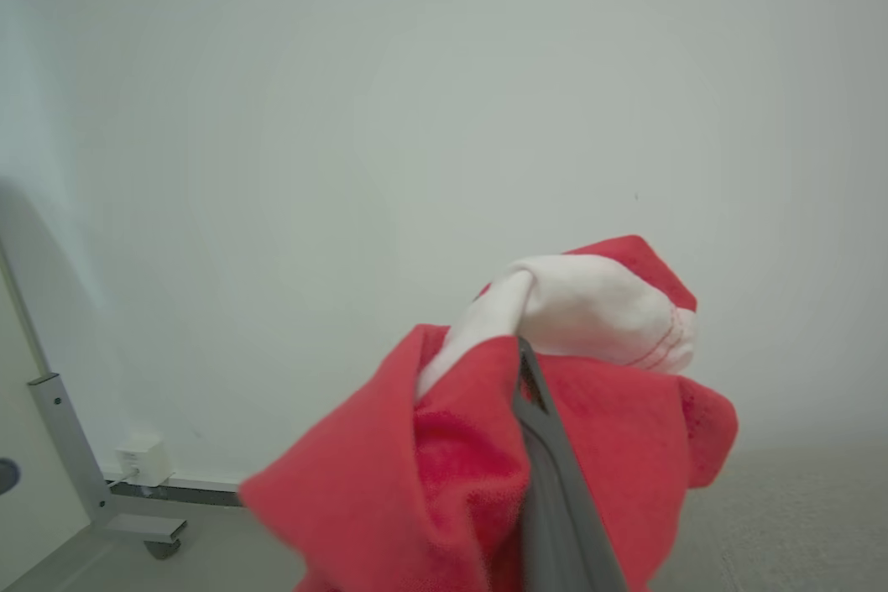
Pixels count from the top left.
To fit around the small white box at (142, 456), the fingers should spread 93 millimetres.
